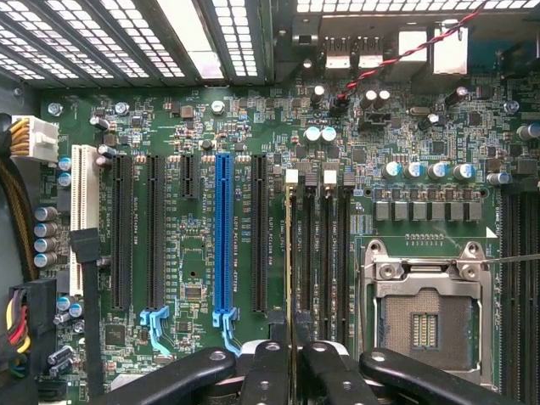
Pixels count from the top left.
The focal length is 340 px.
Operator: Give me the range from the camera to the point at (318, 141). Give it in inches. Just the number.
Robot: 7.8
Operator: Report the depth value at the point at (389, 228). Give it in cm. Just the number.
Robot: 19.4
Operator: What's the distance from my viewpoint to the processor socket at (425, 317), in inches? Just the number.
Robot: 7.5
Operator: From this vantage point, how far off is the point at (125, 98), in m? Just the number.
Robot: 0.202
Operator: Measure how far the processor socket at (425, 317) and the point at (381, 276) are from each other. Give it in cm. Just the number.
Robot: 3.6
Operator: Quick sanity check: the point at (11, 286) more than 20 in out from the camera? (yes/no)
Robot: no
